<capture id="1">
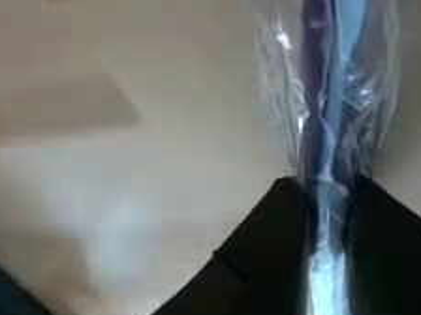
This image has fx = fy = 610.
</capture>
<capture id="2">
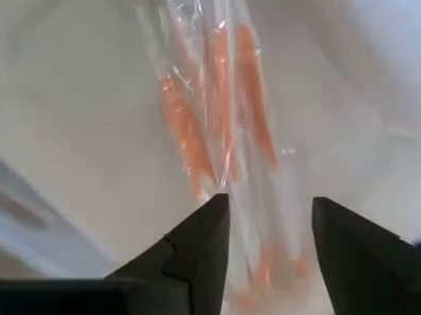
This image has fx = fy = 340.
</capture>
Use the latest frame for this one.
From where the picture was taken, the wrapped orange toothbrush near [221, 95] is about 16.4 centimetres away.
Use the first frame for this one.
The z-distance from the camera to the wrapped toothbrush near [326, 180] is 9.4 centimetres.
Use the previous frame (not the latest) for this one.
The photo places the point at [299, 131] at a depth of 9.3 centimetres.
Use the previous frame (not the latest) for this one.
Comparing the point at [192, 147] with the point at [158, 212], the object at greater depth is the point at [158, 212].
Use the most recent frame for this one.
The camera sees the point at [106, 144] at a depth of 17.3 centimetres.
